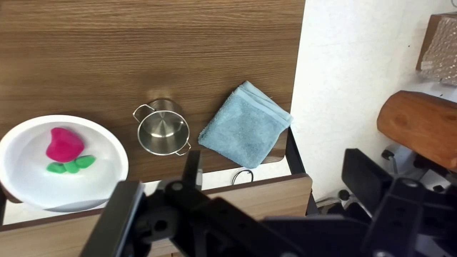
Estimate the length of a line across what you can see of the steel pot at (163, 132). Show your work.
Actual span ≈ 11.6 cm
Edges: (156, 100), (167, 155)
Span in the image = √((167 - 156)² + (155 - 100)²) = 56 px
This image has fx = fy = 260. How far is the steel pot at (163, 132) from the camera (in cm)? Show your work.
Depth = focal length · actual span / span in the image = 260 · 11.6 / 56 = 53.9 cm
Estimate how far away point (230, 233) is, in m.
0.079
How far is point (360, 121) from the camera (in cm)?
171.0
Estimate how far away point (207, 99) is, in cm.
58.0
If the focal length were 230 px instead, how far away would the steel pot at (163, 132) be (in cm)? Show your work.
Depth = focal length · actual span / span in the image = 230 · 11.6 / 56 = 47.6 cm
